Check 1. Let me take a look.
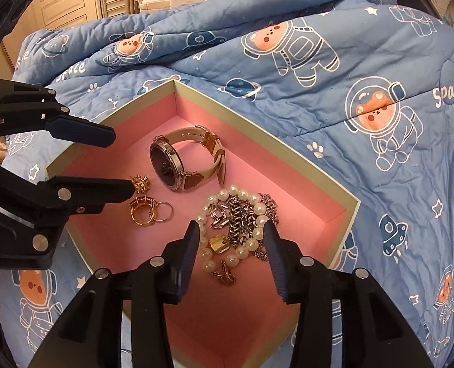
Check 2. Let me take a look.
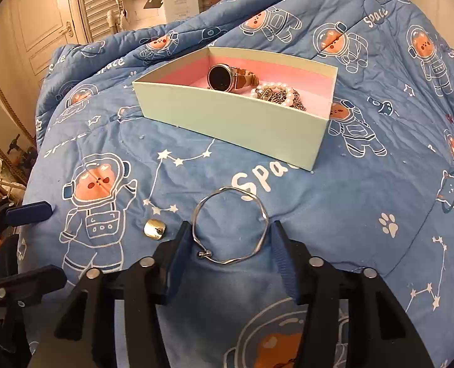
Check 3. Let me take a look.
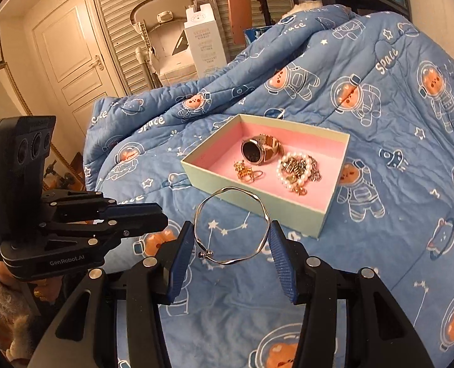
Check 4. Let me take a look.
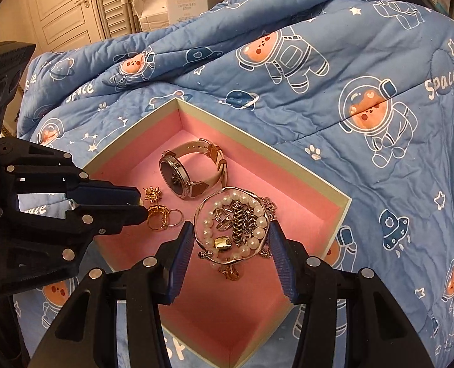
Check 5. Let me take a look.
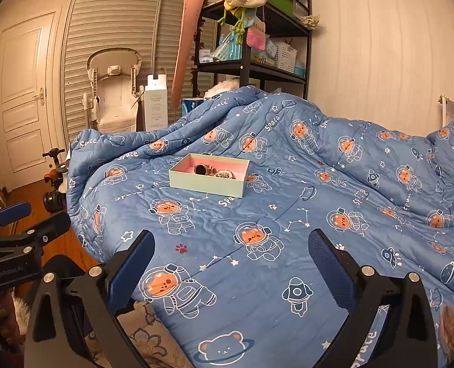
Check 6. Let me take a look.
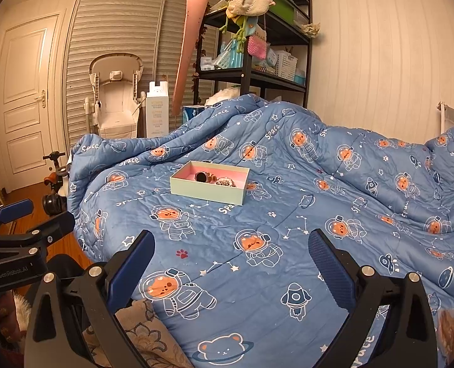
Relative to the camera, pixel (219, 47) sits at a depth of 185.7 cm.
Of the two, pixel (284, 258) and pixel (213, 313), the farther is pixel (284, 258).
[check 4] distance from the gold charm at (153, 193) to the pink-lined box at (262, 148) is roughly 11.0 cm
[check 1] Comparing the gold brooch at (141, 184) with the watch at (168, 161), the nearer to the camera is the watch.
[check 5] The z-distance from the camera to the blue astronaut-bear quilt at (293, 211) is 44.0 cm.
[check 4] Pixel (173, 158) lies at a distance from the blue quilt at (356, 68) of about 20.7 cm.
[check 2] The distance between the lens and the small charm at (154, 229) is 11.7 cm.
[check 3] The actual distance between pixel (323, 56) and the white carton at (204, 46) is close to 44.6 cm.
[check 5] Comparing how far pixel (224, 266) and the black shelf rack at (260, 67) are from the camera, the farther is the black shelf rack at (260, 67).
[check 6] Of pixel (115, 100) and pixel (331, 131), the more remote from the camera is pixel (115, 100).
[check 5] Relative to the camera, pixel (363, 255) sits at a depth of 29.3 cm.
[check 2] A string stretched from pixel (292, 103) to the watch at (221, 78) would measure 9.1 cm.
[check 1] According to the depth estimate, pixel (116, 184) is 9.7 cm from the camera.
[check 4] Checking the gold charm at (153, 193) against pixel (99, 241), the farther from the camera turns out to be the gold charm at (153, 193).
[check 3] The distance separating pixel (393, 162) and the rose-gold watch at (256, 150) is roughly 23.8 cm.
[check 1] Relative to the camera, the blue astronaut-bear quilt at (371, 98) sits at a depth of 14.3 cm.
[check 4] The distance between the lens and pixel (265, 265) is 14.8 cm.
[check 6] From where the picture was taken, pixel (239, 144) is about 68.8 cm away.
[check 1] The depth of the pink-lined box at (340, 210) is 13.2 cm.
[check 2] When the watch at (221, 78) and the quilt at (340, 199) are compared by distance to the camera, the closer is the quilt.
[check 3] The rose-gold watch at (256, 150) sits 28.0 cm from the camera.
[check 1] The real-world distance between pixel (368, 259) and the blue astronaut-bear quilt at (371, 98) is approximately 16.2 cm.
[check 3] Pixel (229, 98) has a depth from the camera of 40.2 cm.
